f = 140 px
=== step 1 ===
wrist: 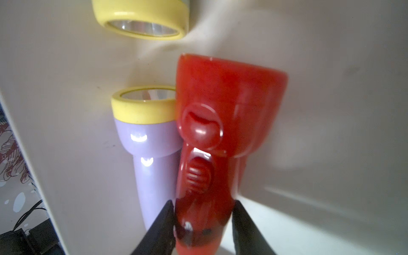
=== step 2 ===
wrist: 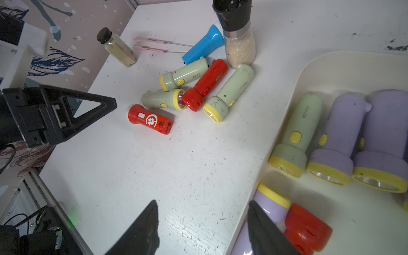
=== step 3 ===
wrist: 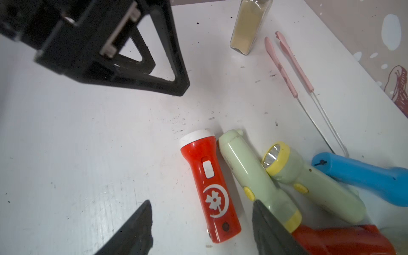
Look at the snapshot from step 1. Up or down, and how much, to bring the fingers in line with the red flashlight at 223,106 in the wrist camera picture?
70 millimeters up
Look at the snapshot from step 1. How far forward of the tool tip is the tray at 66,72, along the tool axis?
11 millimeters
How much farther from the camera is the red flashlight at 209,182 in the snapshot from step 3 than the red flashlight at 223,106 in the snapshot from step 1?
109 millimeters
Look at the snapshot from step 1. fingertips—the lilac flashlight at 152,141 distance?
54 millimeters
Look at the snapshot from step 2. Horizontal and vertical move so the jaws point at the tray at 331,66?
190 millimeters to the right / 67 millimeters up
